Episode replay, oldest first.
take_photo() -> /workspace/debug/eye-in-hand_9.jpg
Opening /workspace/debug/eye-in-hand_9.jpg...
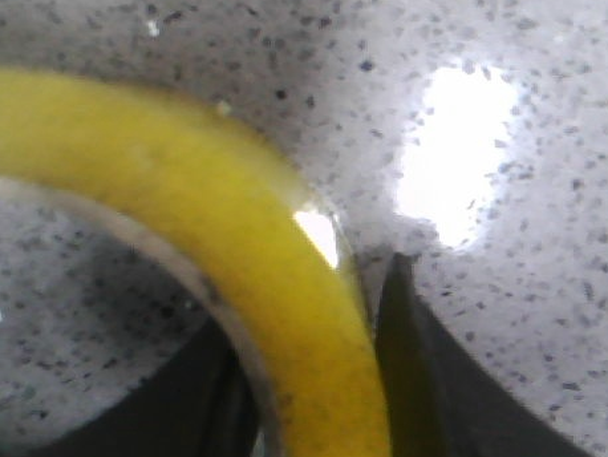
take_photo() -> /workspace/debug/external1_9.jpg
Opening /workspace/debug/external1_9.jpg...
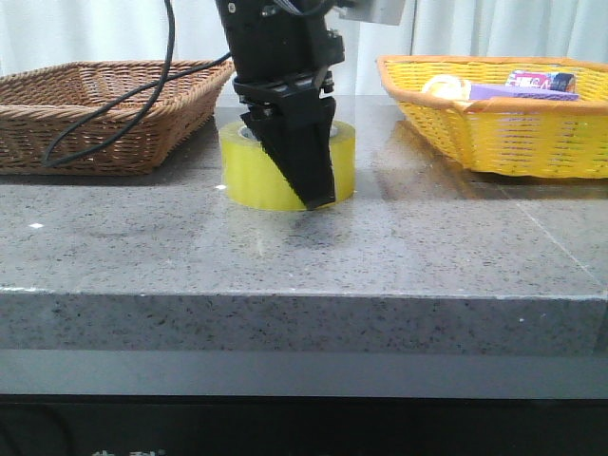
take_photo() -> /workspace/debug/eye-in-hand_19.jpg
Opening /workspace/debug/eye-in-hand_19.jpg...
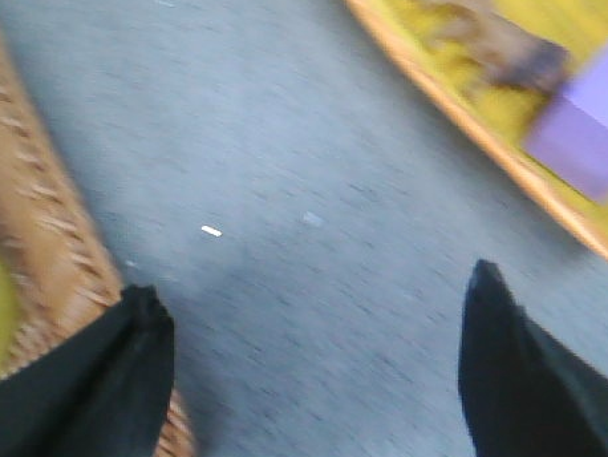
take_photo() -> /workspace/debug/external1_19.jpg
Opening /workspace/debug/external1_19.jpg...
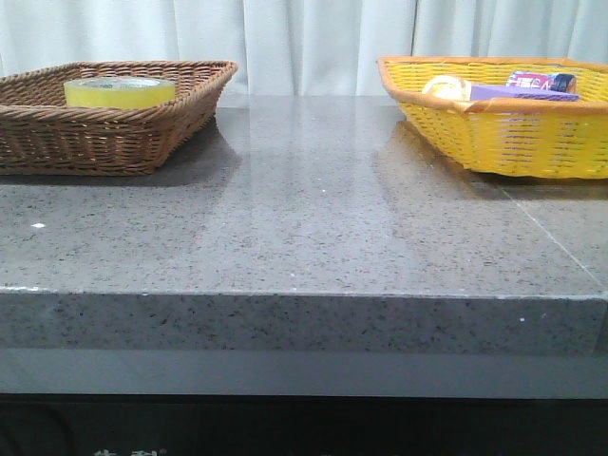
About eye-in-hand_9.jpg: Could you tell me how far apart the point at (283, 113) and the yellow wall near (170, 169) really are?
5.1 cm
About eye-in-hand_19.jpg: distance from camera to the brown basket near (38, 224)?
33.6 cm
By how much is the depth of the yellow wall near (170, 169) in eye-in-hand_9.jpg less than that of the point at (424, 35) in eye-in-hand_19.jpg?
34.6 cm
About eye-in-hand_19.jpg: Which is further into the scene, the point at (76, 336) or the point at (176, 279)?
The point at (176, 279)
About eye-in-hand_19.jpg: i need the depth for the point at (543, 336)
9.5 cm
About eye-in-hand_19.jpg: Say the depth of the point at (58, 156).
40.0 cm
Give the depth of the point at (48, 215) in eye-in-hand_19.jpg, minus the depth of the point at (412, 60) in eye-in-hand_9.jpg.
19.5 cm
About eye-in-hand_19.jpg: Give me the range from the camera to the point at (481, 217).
40.3 cm
